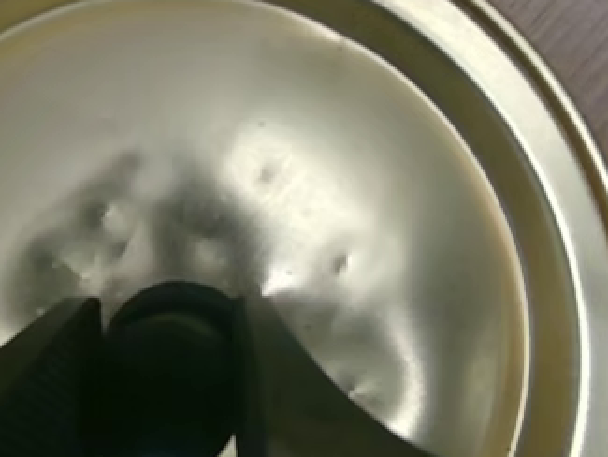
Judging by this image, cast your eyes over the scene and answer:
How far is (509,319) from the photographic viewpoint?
0.149 m

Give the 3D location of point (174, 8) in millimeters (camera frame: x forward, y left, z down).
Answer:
(135, 25, -42)

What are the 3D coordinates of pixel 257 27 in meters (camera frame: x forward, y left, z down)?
(0.138, 0.009, -0.039)

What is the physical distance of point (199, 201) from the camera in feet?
0.466

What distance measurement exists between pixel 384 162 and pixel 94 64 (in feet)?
0.194

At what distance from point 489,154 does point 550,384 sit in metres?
0.045

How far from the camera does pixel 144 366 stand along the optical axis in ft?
0.395

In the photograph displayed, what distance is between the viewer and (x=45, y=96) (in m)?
0.136

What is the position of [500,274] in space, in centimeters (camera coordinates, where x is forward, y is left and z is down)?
(14.7, -3.8, 0.8)

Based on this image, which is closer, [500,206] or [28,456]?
[28,456]

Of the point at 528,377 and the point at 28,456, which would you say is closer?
the point at 28,456

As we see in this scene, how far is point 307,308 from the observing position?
14.6cm

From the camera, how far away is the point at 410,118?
143mm

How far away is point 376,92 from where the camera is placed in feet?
0.465

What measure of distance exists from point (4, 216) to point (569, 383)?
11.1 centimetres

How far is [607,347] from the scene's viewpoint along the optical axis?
141 millimetres

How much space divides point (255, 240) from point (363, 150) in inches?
1.08

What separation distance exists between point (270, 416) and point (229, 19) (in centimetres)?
8.1

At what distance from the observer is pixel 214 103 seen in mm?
139

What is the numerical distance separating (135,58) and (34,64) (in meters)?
0.020

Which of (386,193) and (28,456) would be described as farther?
(386,193)
